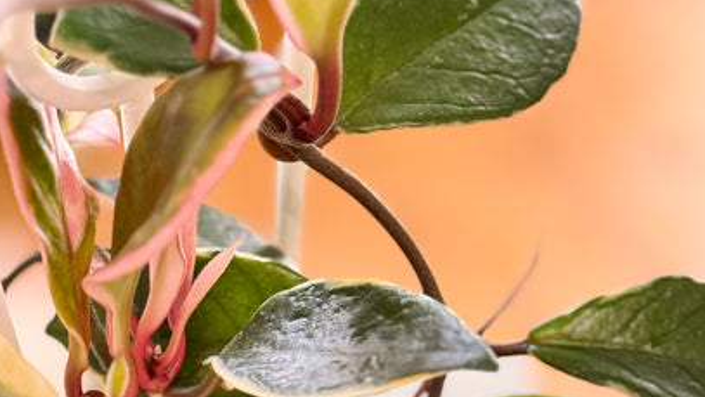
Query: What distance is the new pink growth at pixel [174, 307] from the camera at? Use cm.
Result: 40.9
